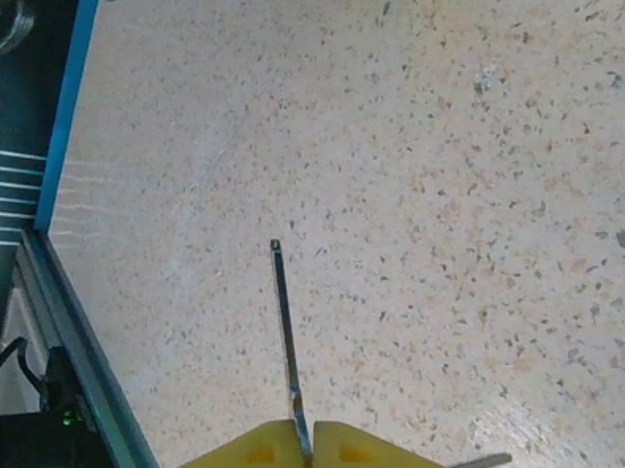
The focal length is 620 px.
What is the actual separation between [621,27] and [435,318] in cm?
10.9

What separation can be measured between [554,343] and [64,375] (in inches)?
18.02

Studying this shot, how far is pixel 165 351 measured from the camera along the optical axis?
0.396 m

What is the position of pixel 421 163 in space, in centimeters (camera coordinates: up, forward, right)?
(2.6, 23.3, 4.1)

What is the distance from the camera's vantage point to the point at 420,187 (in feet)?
0.763

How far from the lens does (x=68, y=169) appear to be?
594 mm

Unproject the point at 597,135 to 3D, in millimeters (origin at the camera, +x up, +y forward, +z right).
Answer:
(29, 179, 82)

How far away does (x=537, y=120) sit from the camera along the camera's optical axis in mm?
196

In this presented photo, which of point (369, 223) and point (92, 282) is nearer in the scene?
point (369, 223)

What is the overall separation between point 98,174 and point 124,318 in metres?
0.139

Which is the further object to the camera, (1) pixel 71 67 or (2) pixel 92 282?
(1) pixel 71 67

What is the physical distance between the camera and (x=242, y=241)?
1.080 feet

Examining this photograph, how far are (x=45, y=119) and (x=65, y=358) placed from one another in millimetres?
286

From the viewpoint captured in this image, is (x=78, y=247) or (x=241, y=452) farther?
(x=78, y=247)

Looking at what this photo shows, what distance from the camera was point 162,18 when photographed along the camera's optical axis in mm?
439

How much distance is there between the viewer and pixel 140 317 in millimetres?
430

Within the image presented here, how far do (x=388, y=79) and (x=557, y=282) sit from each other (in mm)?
109

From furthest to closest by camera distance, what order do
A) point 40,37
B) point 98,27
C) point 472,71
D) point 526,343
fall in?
point 40,37 > point 98,27 > point 472,71 > point 526,343

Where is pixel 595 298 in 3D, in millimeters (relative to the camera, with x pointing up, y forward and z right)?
(-18, 177, 80)

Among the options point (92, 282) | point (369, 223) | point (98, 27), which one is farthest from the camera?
point (98, 27)

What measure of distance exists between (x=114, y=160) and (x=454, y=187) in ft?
1.136

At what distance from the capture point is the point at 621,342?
0.170 metres

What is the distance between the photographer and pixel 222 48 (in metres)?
0.364
